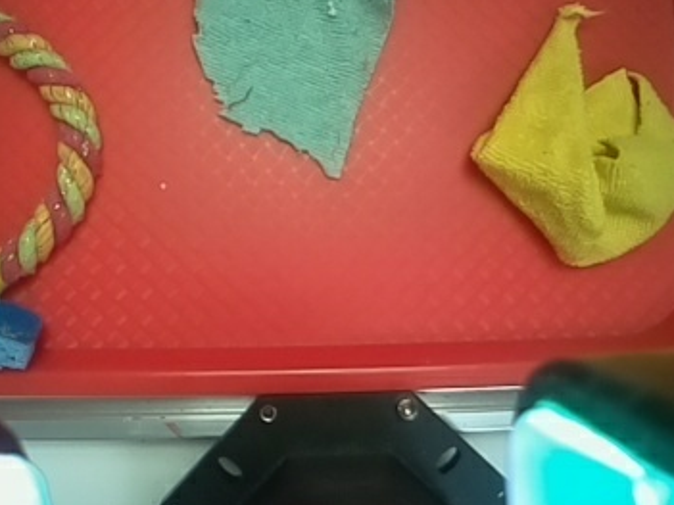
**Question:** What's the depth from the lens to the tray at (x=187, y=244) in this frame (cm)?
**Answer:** 27.6 cm

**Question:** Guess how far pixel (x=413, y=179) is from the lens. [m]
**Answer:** 0.286 m

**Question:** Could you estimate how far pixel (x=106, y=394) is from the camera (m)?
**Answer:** 0.259 m

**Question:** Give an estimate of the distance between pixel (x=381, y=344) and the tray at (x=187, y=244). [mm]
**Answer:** 96 mm

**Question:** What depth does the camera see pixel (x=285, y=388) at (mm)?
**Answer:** 265 mm

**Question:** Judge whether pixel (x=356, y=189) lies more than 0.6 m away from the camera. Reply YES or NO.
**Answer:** NO

